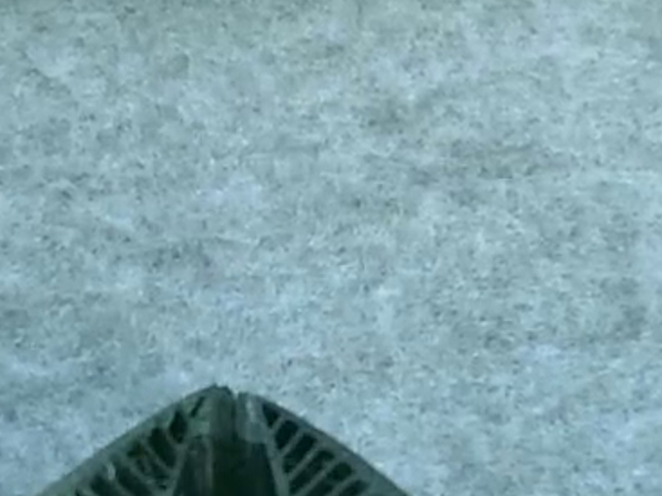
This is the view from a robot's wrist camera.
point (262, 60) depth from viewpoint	21.0 cm
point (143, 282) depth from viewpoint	18.1 cm
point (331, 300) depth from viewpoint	18.0 cm
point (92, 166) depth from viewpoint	19.4 cm
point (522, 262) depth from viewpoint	18.6 cm
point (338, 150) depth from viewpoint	19.8 cm
